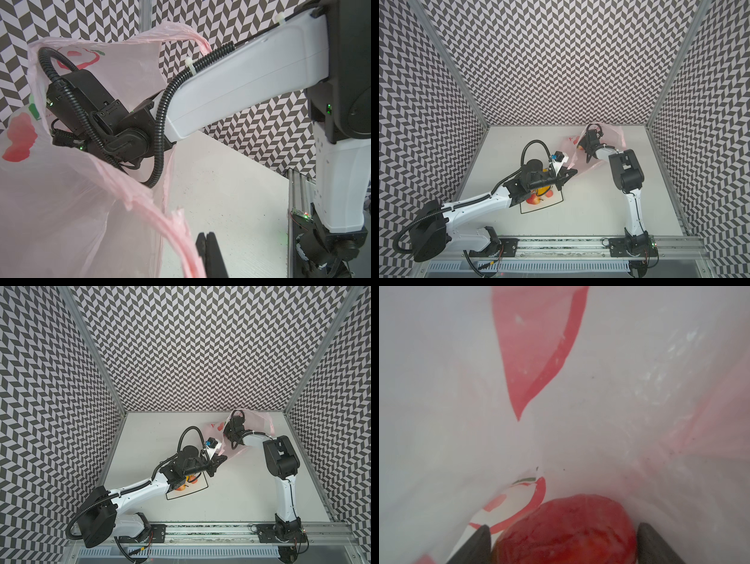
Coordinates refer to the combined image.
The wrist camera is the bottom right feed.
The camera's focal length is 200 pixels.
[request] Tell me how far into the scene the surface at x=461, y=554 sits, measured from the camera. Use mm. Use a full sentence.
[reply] The surface at x=461, y=554 lies at roughly 74 millimetres from the camera.
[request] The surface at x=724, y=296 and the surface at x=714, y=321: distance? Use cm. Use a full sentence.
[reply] The 3D distance between the surface at x=724, y=296 and the surface at x=714, y=321 comes to 1 centimetre.
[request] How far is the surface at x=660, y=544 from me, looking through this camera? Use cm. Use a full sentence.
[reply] Along the camera's viewing axis, the surface at x=660, y=544 is 8 centimetres out.
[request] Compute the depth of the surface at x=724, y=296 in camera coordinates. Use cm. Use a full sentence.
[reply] The z-distance from the camera to the surface at x=724, y=296 is 8 centimetres.
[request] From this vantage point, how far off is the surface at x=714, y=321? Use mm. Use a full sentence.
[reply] The distance from the camera to the surface at x=714, y=321 is 82 millimetres.
